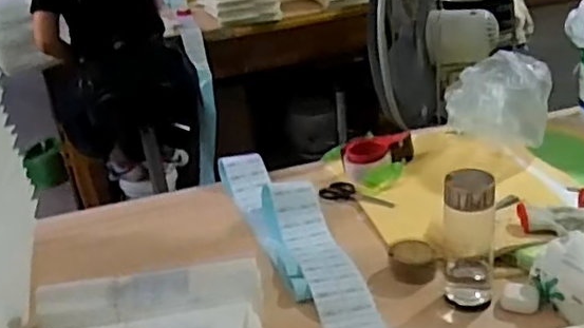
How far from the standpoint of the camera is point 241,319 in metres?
0.804

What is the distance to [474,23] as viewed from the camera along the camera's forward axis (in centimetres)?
144.6

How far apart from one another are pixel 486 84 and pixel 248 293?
0.633 m

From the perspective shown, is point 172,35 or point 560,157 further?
point 172,35

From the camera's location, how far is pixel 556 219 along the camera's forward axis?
101.3cm

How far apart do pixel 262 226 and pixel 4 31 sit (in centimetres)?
161.0

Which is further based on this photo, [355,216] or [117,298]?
[355,216]

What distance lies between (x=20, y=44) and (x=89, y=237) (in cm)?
148.5

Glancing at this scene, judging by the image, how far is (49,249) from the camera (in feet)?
3.575

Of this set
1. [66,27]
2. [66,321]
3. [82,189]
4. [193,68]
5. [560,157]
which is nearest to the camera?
[66,321]

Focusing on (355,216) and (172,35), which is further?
(172,35)

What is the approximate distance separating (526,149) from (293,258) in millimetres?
528

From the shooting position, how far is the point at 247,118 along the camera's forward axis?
9.657 ft

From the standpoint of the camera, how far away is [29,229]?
1.074 meters

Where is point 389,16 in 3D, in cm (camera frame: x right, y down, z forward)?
(22.3, -34.0, 152.7)

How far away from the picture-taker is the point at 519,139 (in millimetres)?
1256

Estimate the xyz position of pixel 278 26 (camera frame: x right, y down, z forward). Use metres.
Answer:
(-0.055, -0.550, 2.650)

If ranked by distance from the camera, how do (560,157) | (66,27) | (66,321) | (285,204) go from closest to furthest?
(66,321), (285,204), (560,157), (66,27)

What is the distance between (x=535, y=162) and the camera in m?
1.231

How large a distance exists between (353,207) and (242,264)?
0.325 m

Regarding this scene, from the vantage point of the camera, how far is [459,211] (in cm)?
85.9

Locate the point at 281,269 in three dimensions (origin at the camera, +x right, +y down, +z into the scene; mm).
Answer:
(-16, 161, 1005)

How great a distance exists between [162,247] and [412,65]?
739 millimetres
